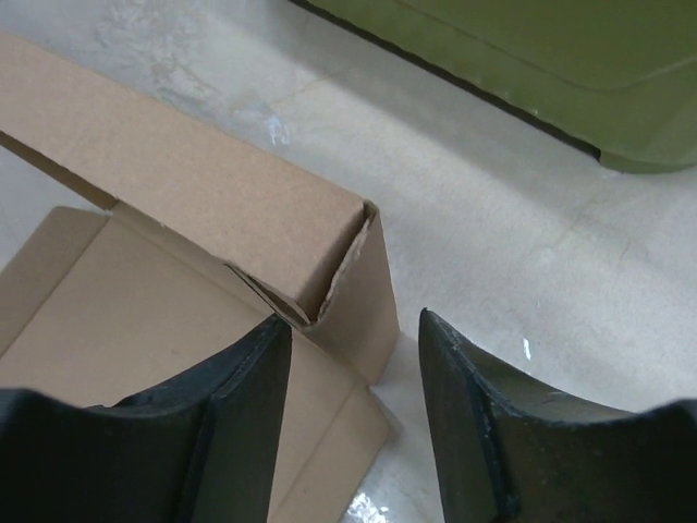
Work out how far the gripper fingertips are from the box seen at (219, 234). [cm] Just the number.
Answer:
6.5
